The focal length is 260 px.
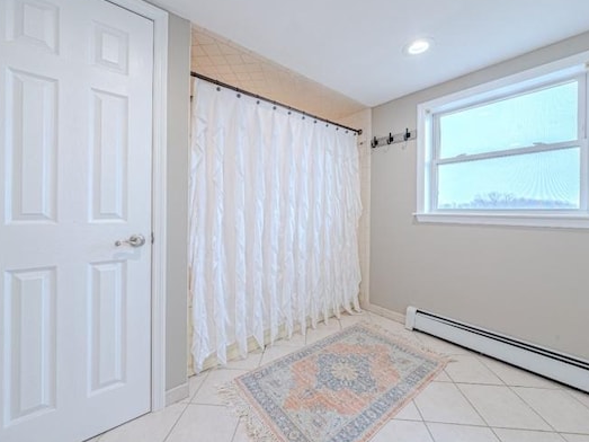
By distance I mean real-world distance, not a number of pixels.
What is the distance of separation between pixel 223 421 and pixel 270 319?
0.79 meters

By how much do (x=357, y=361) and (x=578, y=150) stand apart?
2.00 metres

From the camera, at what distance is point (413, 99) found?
7.81 ft

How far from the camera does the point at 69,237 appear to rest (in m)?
1.13

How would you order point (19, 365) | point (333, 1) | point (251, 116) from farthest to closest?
point (251, 116), point (333, 1), point (19, 365)

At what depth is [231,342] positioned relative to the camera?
1871 mm

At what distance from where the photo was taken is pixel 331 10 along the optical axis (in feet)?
4.49

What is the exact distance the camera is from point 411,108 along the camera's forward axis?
7.88ft

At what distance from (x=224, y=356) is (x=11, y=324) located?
1125mm

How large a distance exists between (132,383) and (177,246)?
0.72 meters

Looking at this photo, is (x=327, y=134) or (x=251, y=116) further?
(x=327, y=134)

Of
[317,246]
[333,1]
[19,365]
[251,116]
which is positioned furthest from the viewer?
[317,246]

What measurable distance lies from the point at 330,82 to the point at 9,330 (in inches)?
96.9

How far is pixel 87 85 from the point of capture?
3.75 ft

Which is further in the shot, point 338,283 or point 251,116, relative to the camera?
point 338,283

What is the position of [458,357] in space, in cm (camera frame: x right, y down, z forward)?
(122, 101, 196)

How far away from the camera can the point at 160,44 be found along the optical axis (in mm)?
1339

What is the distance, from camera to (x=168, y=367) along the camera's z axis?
4.70 feet

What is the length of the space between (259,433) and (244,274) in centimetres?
91

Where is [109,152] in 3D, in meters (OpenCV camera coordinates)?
(-0.89, -0.33, 1.21)

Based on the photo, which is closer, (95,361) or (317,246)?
(95,361)

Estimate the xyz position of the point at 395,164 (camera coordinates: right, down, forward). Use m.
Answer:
(1.00, -0.57, 2.55)

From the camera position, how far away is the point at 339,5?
133 cm
